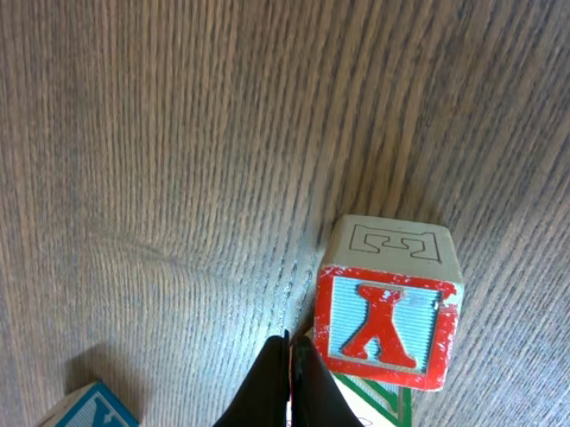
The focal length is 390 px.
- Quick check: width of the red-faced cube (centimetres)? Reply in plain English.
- Maybe 3.0 cm.
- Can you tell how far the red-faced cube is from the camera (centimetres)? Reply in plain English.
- It's about 8.0 cm away.
